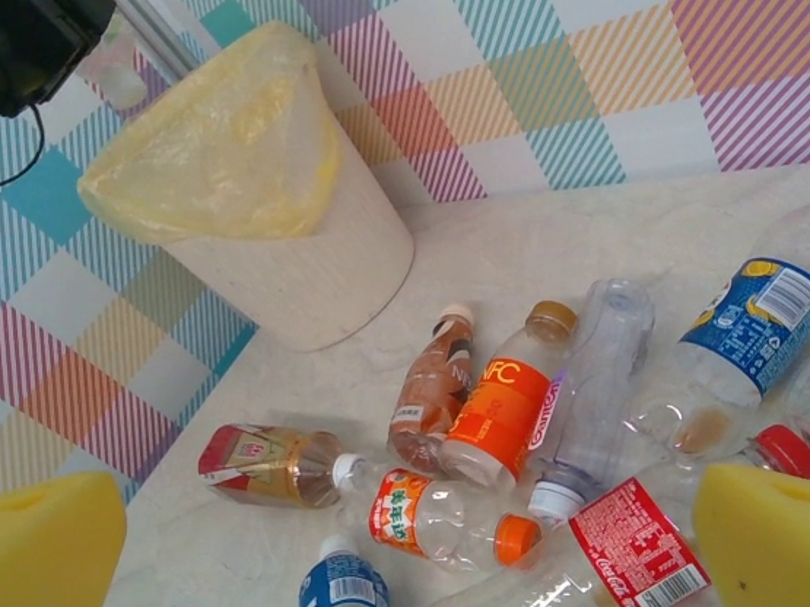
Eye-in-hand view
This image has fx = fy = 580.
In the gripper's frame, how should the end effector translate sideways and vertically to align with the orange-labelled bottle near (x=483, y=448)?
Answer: 5.5 cm to the right; 19.6 cm down
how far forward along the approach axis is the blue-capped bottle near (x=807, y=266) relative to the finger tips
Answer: roughly 26.6 cm
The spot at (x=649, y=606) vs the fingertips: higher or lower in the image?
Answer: lower
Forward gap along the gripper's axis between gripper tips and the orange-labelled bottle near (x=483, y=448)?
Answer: roughly 22.7 cm
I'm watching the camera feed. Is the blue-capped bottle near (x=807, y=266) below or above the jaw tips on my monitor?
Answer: above
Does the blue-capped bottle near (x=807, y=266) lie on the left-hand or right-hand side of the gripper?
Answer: right
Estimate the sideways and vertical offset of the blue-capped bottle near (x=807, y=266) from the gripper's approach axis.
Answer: 26.1 cm to the right; 8.0 cm down
